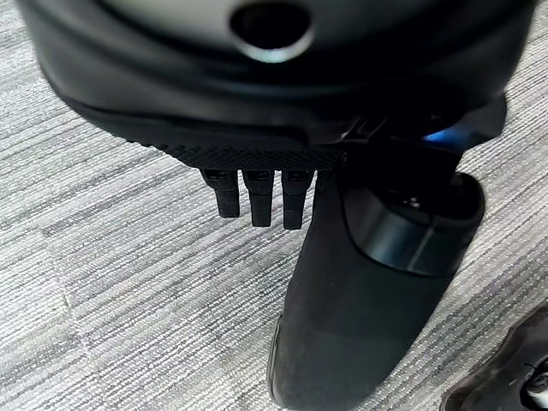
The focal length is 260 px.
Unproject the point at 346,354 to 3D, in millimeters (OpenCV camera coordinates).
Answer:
(25, 58, 108)

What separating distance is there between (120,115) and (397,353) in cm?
12.1

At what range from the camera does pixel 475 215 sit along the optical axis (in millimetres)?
69

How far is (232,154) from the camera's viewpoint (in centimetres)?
7.5

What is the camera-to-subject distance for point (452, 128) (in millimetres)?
62

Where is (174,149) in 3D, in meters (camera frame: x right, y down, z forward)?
(-0.032, -0.019, 0.075)

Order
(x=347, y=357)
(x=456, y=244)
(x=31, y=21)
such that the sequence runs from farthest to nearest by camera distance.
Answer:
(x=347, y=357) → (x=456, y=244) → (x=31, y=21)

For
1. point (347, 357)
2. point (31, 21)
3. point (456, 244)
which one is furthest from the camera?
point (347, 357)

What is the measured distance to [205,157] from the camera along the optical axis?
0.261 feet

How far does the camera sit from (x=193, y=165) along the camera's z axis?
90mm

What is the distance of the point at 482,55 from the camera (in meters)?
0.05

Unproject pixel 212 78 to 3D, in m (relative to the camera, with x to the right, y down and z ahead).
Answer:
(-0.014, -0.027, 0.051)

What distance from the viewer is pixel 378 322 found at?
3.66 inches

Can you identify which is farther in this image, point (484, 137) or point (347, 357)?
point (347, 357)

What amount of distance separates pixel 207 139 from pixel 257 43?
1.05 inches

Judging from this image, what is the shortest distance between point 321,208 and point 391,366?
7.9 centimetres

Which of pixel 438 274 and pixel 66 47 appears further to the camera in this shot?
pixel 438 274

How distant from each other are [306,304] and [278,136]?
2.67 inches

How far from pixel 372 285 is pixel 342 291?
12 millimetres

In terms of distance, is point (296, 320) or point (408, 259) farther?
point (296, 320)

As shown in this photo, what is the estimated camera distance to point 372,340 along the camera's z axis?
10.0 centimetres

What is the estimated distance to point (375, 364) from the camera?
0.11 m
